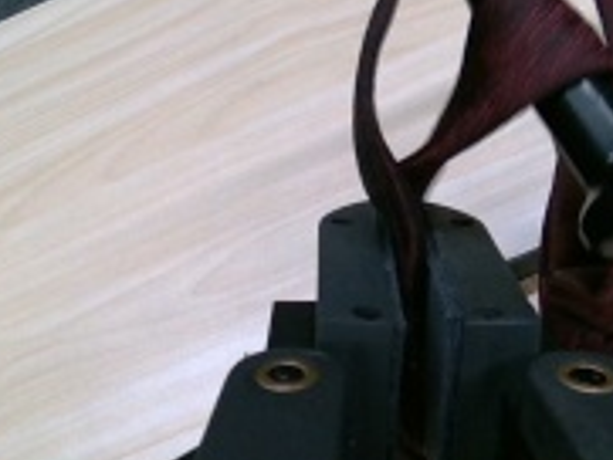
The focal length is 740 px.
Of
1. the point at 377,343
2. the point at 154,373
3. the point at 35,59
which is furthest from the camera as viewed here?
the point at 35,59

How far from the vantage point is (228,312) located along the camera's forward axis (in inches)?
11.06

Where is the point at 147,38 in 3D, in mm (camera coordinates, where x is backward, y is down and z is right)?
(-350, -88, -73)

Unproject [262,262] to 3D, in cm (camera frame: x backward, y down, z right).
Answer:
(-28.7, 1.3, -1.7)

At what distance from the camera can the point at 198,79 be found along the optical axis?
333 millimetres

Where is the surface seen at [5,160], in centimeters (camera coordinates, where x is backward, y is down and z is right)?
(-33.9, -3.1, -13.5)

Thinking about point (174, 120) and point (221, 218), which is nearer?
point (221, 218)

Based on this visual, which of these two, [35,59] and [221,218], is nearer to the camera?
[221,218]

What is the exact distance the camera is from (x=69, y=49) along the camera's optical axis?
0.359 m

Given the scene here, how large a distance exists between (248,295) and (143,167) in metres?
0.079

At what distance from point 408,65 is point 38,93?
17.2 cm

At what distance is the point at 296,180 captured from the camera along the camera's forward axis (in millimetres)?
299

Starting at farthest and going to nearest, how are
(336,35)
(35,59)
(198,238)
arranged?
(35,59), (336,35), (198,238)

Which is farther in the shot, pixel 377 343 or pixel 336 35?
pixel 336 35

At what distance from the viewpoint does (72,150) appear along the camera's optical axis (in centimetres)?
33.2

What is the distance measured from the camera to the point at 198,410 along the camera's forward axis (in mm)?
267

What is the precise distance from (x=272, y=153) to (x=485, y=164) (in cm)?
8.7

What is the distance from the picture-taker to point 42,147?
0.337m

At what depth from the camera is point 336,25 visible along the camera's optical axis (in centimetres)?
32.8

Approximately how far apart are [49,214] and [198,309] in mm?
85

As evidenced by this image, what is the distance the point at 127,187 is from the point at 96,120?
4.1 cm

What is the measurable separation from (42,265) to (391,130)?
154mm

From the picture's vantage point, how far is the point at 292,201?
0.295m
